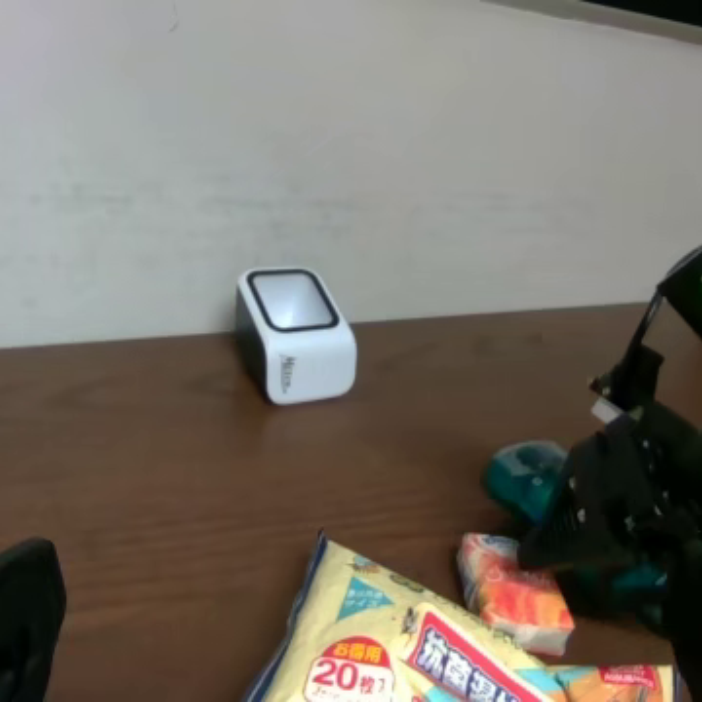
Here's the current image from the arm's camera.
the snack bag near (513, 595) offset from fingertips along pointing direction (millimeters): 196
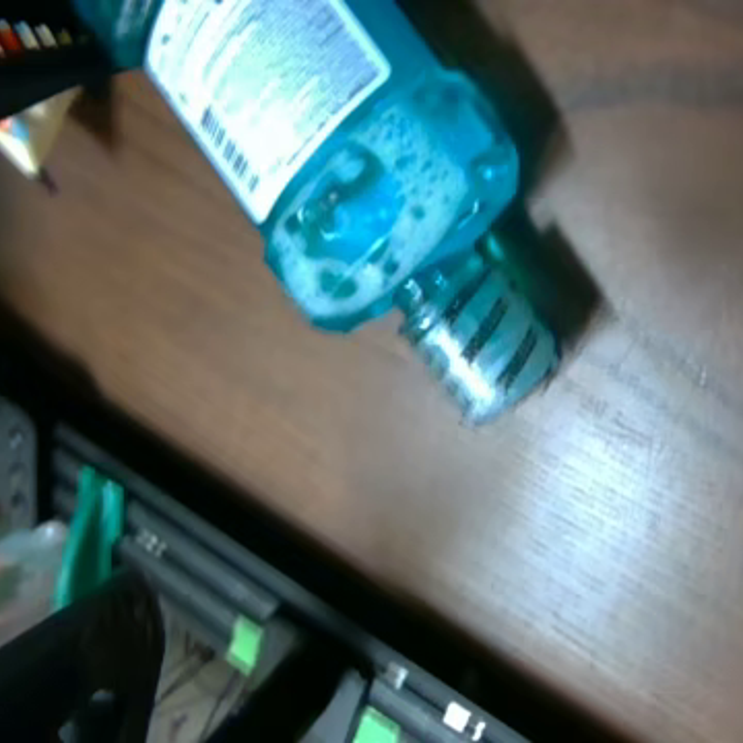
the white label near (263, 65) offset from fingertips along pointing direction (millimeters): 106
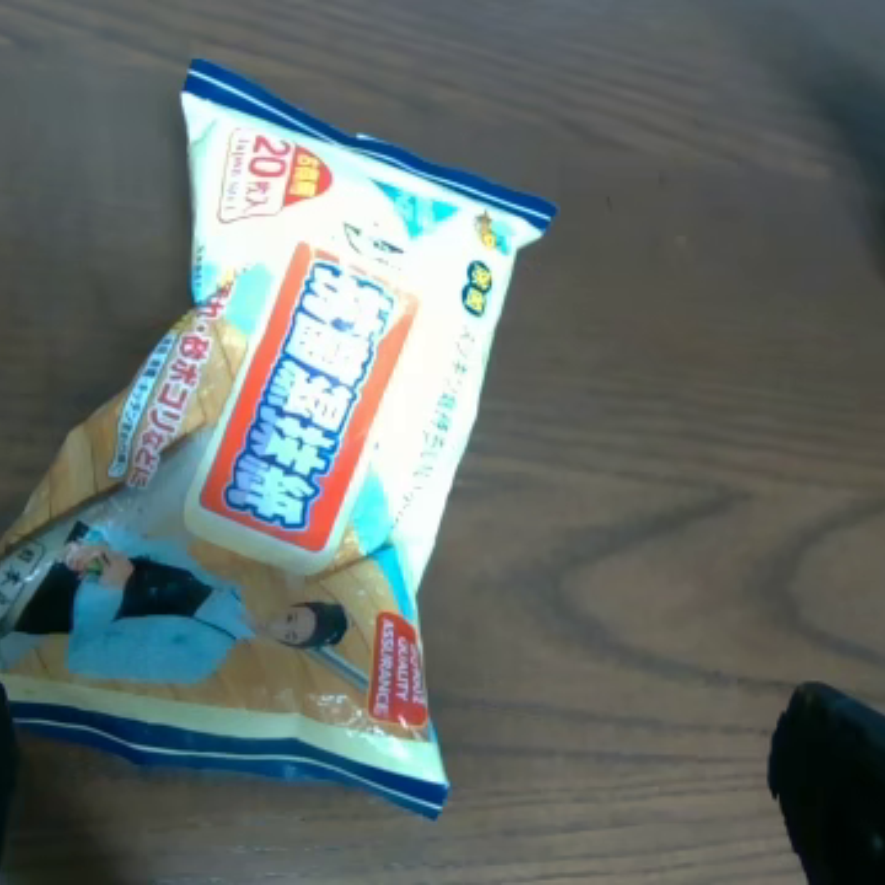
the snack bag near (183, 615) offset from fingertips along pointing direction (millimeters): 93
